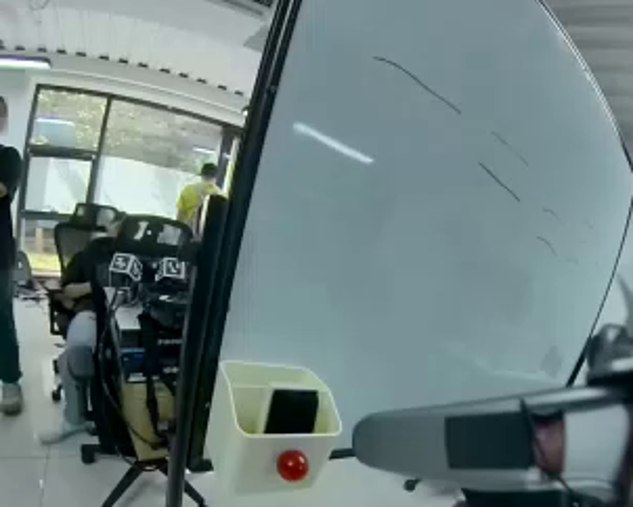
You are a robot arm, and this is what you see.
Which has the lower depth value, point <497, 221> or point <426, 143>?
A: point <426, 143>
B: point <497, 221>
A
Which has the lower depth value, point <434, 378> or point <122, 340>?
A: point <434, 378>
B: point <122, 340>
A
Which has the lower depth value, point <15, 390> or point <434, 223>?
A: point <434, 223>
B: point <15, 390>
A
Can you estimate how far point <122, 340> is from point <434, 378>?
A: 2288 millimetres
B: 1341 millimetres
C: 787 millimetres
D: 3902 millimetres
C
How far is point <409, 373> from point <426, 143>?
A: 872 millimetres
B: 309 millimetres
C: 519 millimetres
B
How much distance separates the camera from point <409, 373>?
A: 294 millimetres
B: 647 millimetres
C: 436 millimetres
C
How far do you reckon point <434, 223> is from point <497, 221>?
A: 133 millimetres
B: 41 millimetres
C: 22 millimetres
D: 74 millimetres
A
